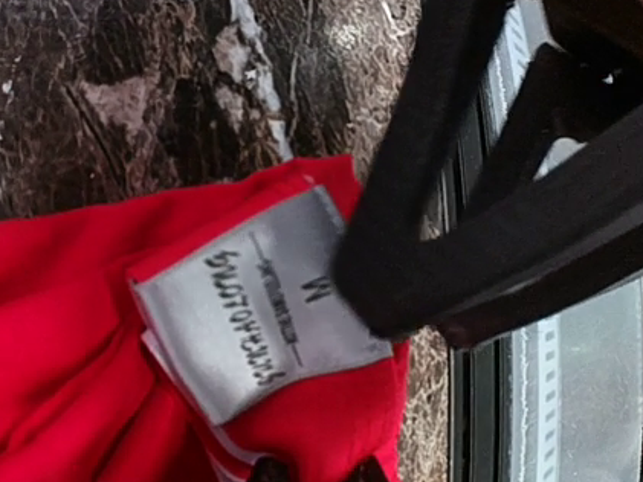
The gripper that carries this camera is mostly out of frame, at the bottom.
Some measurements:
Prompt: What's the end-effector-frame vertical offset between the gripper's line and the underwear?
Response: Up 26 millimetres.

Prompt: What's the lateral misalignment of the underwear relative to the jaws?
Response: Left 47 millimetres.

